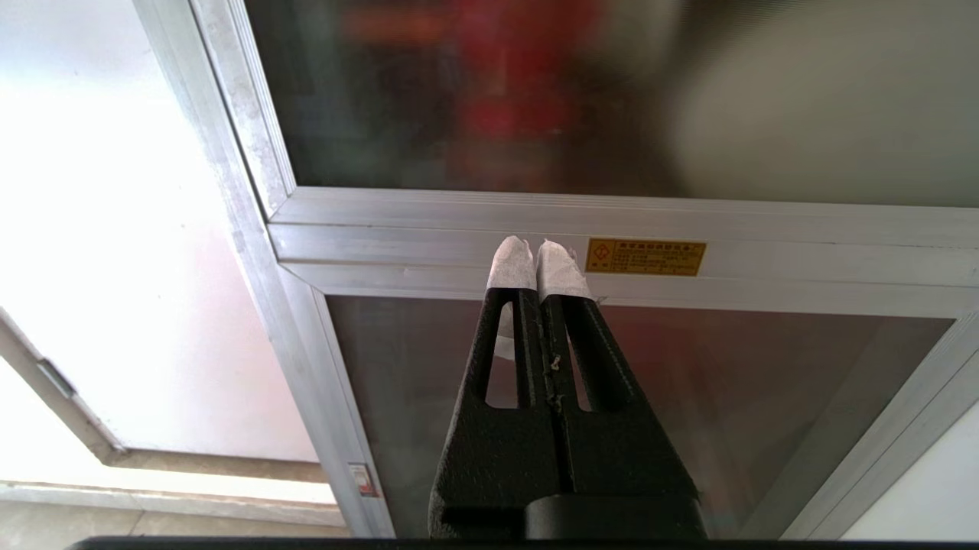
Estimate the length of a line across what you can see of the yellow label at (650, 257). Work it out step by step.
Physical span ≈ 9.1 cm
Opposite edges: (587, 254), (701, 260)
Span in the image = sqrt((701 - 587)^2 + (260 - 254)^2) = 114 px
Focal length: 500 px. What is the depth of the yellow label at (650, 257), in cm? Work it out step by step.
Distance = focal length * physical span / span in the image = 500 * 9.1 / 114 = 39.9 cm
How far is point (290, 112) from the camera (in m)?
0.350
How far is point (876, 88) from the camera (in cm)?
31.3
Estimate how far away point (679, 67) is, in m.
0.314
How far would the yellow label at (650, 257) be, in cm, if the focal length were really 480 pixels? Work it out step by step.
Distance = focal length * physical span / span in the image = 480 * 9.1 / 114 = 38.3 cm
